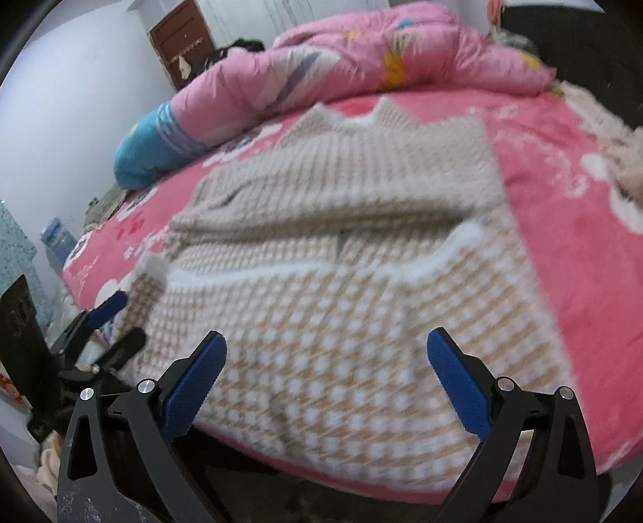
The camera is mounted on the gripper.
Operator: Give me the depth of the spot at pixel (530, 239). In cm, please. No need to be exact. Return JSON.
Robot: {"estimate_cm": 16}
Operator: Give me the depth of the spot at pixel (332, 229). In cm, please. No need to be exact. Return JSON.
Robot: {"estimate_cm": 22}
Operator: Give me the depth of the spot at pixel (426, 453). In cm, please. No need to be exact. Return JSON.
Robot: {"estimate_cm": 9}
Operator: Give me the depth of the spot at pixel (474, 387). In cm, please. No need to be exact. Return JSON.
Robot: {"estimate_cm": 6}
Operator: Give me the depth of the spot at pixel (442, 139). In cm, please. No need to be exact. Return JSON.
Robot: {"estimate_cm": 24}
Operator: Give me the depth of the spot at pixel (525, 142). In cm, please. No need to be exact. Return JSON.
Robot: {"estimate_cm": 24}
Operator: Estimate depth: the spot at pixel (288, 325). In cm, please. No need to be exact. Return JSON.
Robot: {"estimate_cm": 17}
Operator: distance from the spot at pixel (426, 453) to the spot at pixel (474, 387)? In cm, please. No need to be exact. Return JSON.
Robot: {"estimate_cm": 7}
